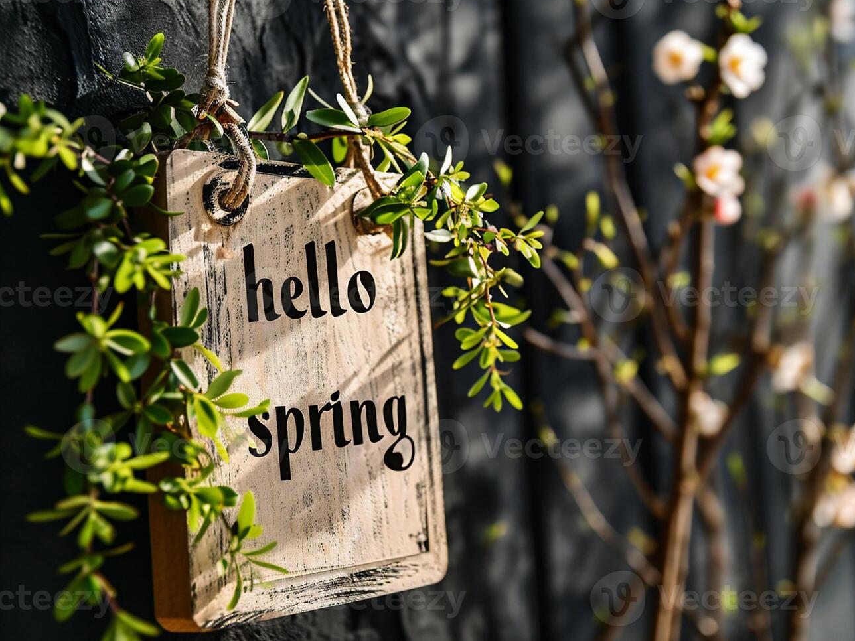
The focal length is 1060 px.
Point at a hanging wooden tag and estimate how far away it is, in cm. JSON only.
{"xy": [314, 389], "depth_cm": 45.9}
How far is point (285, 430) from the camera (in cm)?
44.8
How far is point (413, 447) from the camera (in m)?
0.485
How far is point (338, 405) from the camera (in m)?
0.465
